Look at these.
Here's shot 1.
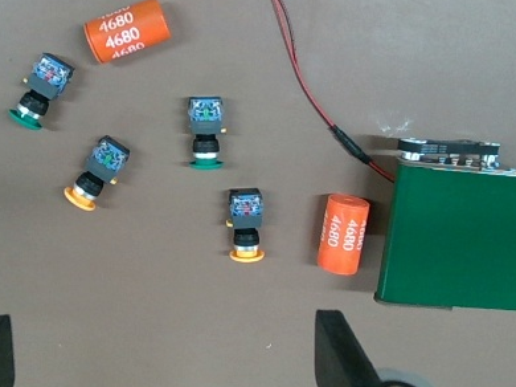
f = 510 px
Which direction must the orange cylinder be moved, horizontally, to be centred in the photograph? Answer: right
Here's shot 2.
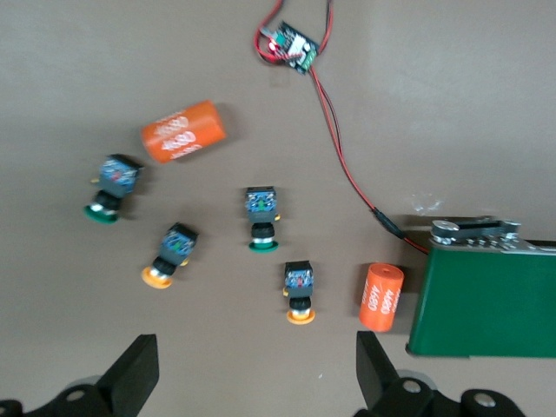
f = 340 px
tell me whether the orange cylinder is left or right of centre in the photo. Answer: left
